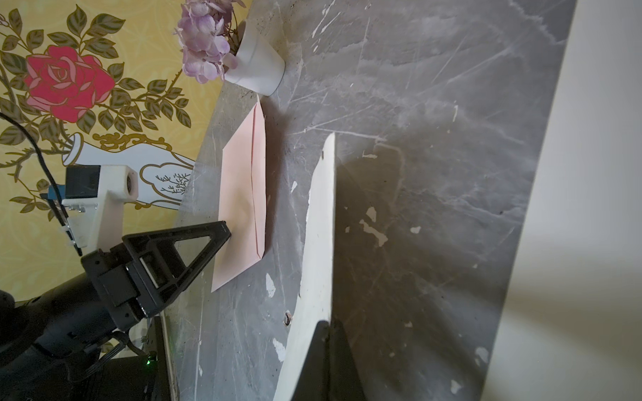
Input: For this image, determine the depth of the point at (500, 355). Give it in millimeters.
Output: approx. 91 mm
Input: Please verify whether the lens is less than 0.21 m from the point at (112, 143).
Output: no
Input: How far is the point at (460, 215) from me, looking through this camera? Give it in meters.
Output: approx. 0.113 m
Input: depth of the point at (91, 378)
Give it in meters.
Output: approx. 0.290 m
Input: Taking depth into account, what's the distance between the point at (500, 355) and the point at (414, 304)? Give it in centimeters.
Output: approx. 3.6 cm
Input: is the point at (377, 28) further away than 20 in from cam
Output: no
